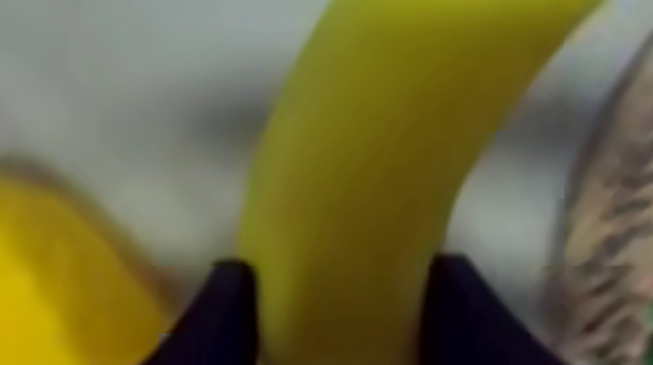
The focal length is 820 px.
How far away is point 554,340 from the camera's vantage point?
31.5cm

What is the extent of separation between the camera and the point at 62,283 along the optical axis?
0.285 metres

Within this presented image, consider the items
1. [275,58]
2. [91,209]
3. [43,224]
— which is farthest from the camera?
[91,209]

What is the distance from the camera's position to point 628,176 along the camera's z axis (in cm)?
29.7

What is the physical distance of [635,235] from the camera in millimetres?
298

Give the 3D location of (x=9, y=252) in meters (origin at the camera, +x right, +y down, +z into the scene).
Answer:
(-0.112, 0.026, 0.274)

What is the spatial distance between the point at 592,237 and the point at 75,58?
251mm

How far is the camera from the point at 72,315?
278 mm

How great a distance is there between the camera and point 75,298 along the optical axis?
0.285 meters

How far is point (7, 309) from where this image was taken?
389 mm

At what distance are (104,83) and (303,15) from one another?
0.341 feet

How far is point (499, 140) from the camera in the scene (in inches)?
12.73

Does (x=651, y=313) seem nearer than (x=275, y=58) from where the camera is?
Yes

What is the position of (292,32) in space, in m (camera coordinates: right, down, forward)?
(-0.014, -0.064, 0.346)

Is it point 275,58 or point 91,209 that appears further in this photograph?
point 91,209

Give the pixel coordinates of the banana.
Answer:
(463, 85)

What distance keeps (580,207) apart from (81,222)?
0.200m

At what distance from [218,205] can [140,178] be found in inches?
1.67
